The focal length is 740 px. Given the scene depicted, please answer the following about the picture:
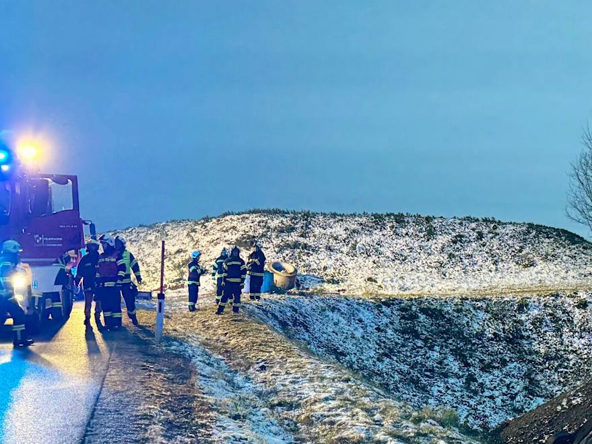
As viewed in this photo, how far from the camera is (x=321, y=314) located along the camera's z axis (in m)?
23.5

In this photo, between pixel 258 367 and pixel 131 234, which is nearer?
pixel 258 367

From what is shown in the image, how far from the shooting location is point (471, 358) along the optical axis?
23.3m

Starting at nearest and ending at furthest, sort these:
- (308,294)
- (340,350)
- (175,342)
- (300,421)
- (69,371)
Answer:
(300,421) → (69,371) → (175,342) → (340,350) → (308,294)

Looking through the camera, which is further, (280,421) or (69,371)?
(69,371)

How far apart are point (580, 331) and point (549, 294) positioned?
3138 millimetres

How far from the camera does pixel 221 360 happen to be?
547 inches

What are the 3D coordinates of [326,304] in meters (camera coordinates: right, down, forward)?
(1.01, 2.79, 24.54)

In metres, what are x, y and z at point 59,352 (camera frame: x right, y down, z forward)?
(-4.35, 2.41, 13.50)

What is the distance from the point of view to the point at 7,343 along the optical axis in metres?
14.5

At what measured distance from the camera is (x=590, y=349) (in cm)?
2432

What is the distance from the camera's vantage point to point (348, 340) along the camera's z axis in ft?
74.0

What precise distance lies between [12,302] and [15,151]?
3.67 meters

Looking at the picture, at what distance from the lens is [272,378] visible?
39.1 ft

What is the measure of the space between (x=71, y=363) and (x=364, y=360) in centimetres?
1108

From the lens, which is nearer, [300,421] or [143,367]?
[300,421]

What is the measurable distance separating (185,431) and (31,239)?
10.1 metres

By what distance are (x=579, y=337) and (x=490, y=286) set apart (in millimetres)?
13140

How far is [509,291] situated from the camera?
3169cm

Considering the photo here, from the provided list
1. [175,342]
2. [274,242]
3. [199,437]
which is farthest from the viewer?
[274,242]

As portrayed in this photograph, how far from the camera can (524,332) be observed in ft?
83.7

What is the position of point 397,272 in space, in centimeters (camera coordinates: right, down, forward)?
(552, 279, 4021)

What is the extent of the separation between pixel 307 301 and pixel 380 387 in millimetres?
10662
